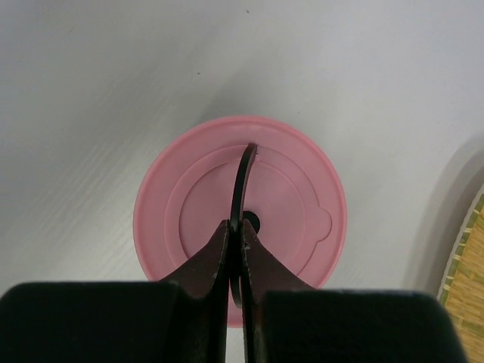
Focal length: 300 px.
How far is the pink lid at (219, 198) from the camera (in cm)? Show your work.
True size ≈ 11.2 cm
Edges: (137, 195), (345, 204)
Size in the image = sqrt((345 - 137)^2 + (204 - 195)^2) = 208 px
Depth = focal length * true size / size in the image = 300 * 11.2 / 208 = 16.2 cm
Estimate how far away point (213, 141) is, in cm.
15.8
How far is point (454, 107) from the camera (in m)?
0.26
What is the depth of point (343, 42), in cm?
23.6
